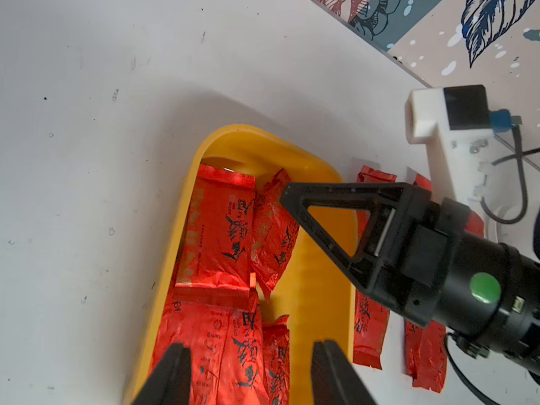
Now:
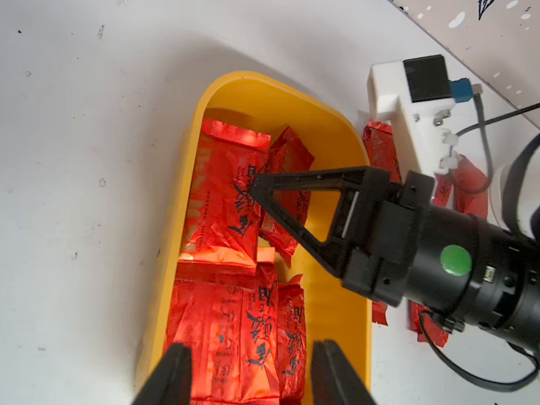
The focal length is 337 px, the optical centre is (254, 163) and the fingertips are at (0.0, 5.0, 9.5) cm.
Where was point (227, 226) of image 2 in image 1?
[221, 252]
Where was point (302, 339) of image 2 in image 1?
[285, 379]
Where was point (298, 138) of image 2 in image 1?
[290, 179]
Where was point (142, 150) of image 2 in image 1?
[148, 201]
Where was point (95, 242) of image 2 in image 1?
[103, 287]
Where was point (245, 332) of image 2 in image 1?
[232, 357]
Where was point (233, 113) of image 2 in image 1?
[228, 160]
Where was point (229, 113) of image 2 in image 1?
[224, 160]
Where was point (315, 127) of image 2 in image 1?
[305, 172]
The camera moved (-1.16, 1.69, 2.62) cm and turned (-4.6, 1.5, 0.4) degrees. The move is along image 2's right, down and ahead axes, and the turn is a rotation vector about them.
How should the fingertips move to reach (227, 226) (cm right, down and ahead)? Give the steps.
In image 1: (221, 252)
Lens distortion: small, but non-square pixels can throw off triangulation
Estimated depth ≈ 23.0 cm
Right of the camera ≈ -1.9 cm
Down from the camera ≈ 4.0 cm
Offset = (right, down, depth) - fingertips = (-1.9, 4.0, 23.0) - (0.0, 5.0, 9.5) = (-1.9, -1.0, 13.5) cm
Between the fingers? no
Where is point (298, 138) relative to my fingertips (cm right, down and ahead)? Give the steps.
In image 1: (290, 179)
Lens distortion: small, but non-square pixels can throw off triangulation
Estimated depth ≈ 30.1 cm
Right of the camera = (x - centre x) × depth / focal length = (298 - 254) × 30.1 / 337 = 3.9 cm
Down from the camera = (y - centre y) × depth / focal length = (138 - 163) × 30.1 / 337 = -2.2 cm
Offset = (right, down, depth) - fingertips = (3.9, -2.2, 30.1) - (0.0, 5.0, 9.5) = (3.9, -7.2, 20.6) cm
Between the fingers? no
